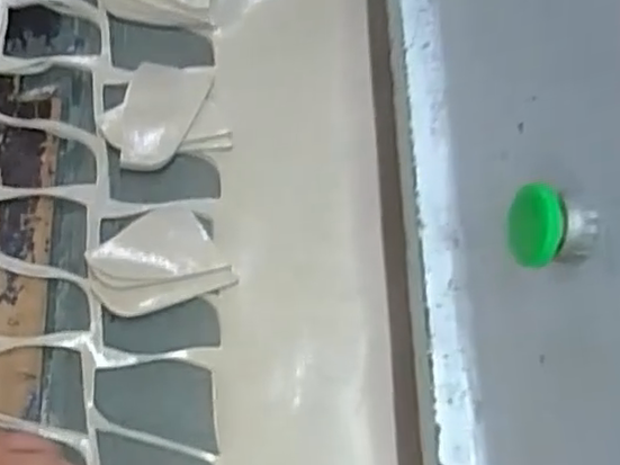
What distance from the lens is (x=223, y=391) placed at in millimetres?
516

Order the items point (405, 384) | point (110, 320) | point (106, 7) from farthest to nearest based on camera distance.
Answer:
point (106, 7) → point (110, 320) → point (405, 384)

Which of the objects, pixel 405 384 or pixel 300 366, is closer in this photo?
pixel 405 384

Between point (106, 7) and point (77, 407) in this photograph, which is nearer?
point (77, 407)

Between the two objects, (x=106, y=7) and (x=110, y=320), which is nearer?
(x=110, y=320)

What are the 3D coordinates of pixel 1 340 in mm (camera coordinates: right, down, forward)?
(-224, 79, 491)

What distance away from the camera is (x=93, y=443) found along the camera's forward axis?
0.485 meters

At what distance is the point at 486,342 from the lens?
18.25 inches

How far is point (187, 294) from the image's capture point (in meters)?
0.534

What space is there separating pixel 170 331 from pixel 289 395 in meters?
0.099

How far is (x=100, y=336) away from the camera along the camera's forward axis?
1.677ft

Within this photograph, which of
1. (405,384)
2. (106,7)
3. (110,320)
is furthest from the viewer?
(106,7)

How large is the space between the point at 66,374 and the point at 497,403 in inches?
11.61

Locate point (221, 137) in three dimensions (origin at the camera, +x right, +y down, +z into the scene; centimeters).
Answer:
(-7.3, -7.5, 57.9)

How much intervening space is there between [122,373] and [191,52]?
0.279 metres

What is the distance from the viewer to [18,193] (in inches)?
21.02

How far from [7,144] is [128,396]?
0.232 metres

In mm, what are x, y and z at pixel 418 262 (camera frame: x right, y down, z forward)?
(65, 20, 485)

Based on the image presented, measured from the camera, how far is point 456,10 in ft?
2.045

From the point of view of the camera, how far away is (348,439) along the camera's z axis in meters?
0.520

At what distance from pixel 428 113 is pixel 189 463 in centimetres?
29.2

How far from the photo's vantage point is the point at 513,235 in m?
0.364

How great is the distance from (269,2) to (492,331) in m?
0.351
